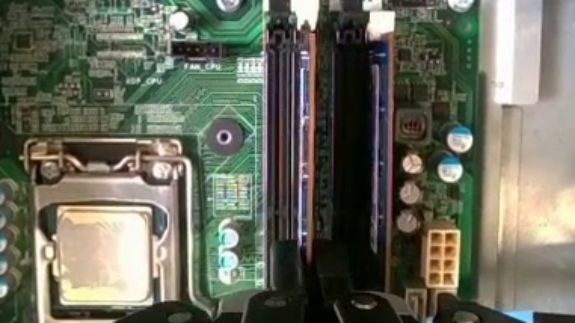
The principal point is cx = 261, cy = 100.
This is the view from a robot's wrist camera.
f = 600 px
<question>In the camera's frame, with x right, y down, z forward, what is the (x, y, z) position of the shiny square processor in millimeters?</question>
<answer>[-50, 46, 189]</answer>
